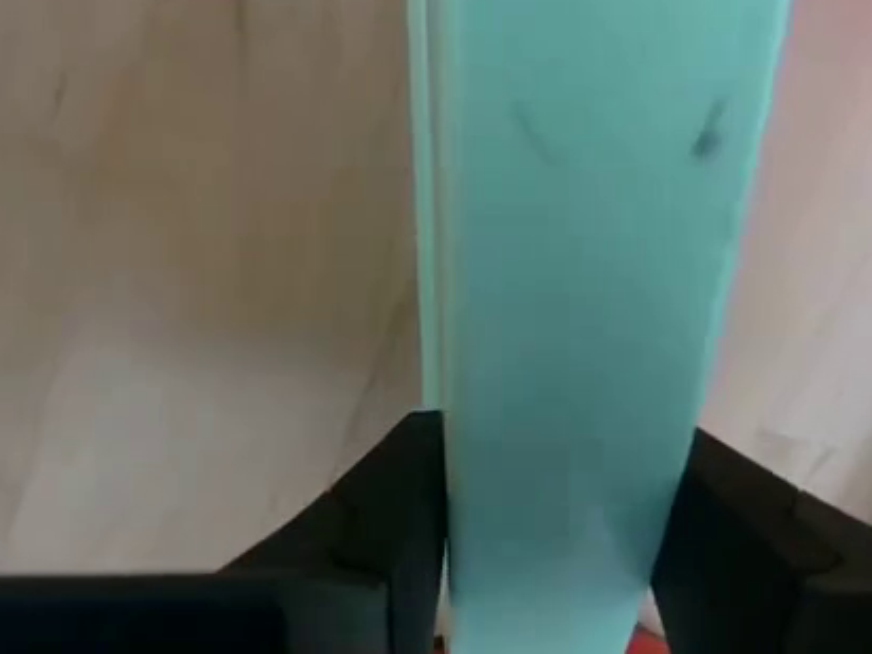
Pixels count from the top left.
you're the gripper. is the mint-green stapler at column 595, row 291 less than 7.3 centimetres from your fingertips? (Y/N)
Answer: Y
